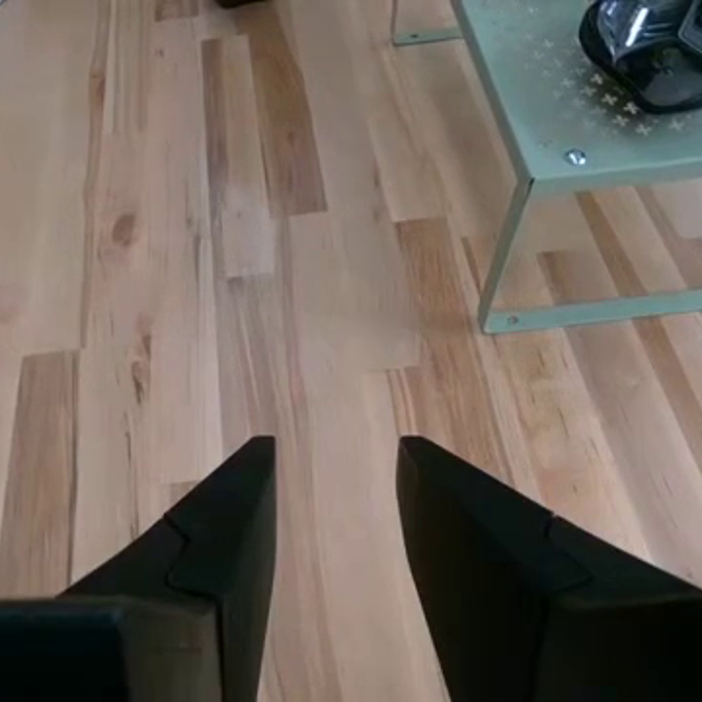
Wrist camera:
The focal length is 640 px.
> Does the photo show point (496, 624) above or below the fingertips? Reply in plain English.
In the photo, point (496, 624) is below the fingertips.
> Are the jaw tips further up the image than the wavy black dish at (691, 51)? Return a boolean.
False.
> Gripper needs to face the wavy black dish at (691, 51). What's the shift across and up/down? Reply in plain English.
Move the gripper 17.5 centimetres to the right and 8.3 centimetres up.
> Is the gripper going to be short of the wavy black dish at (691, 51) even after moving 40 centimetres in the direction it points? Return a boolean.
False
